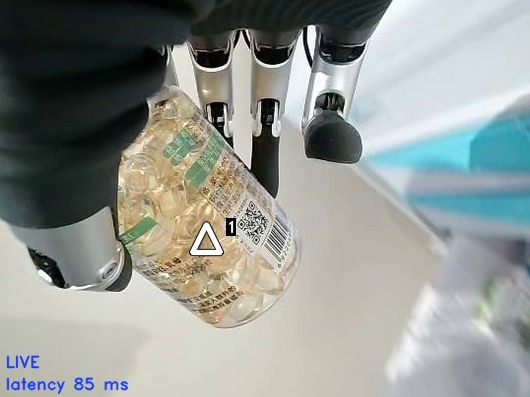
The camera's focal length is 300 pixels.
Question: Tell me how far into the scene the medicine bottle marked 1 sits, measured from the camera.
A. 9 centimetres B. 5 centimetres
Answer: A

